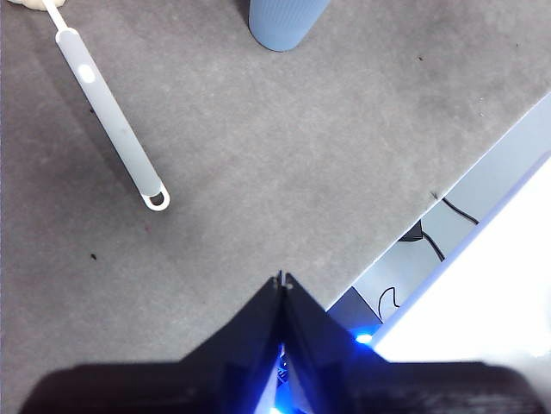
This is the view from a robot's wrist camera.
- From where the camera is, is pixel (274, 69) the more distant one compared to pixel (535, 66)?
Options: No | Yes
- No
- is pixel (328, 47) nearer to camera compared to pixel (235, 387)
Options: Yes | No
- No
- Estimate the distance from the camera to pixel (170, 109).
Options: 17.1 cm | 34.9 cm | 4.1 cm | 8.4 cm
- 34.9 cm
- What is the distance between pixel (170, 109) and pixel (535, 66), measured point to point?
Options: 72.3 cm | 113.7 cm | 45.9 cm | 178.9 cm
- 45.9 cm
- ok so pixel (504, 382) and pixel (238, 278), which one is further away from the camera in this shot
Options: pixel (504, 382) | pixel (238, 278)
- pixel (238, 278)
- How far is pixel (235, 387) to pixel (504, 382)?
Options: 4.0 cm | 2.8 cm
- 4.0 cm
